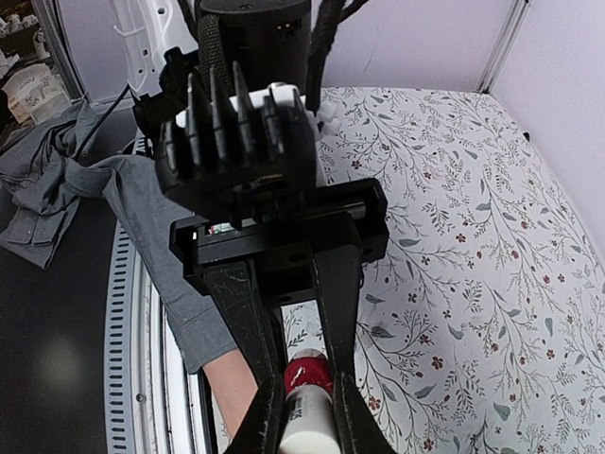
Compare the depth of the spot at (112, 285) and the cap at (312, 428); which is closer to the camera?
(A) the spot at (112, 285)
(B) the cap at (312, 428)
B
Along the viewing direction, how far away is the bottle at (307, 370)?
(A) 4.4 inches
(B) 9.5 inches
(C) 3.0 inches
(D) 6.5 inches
A
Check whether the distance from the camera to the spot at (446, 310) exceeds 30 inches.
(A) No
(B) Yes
A
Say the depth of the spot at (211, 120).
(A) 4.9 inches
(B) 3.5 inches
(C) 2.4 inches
C
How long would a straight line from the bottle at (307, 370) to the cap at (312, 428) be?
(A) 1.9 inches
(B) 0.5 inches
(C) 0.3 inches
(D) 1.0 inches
A
